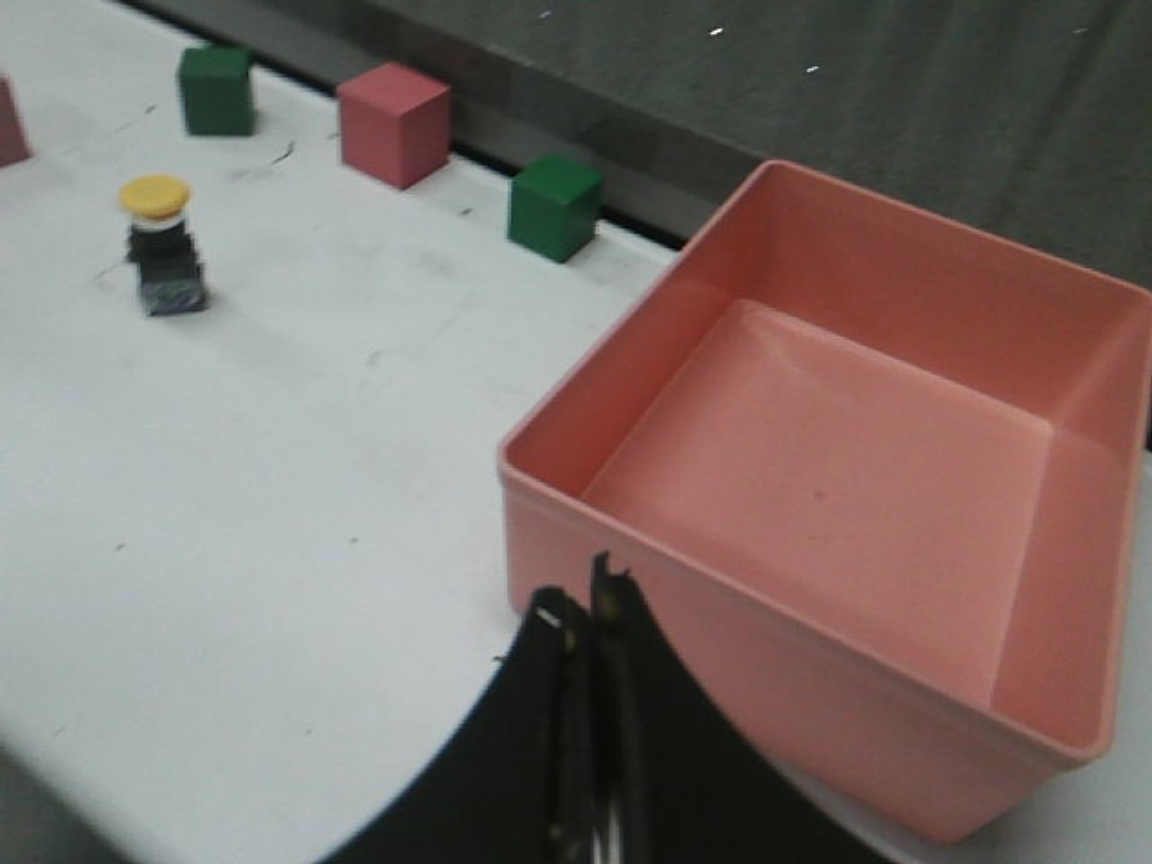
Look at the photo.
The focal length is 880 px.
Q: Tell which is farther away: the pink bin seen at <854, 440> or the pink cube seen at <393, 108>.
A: the pink cube
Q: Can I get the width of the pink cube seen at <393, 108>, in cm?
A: 8.0 centimetres
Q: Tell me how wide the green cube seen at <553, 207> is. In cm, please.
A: 6.2 centimetres
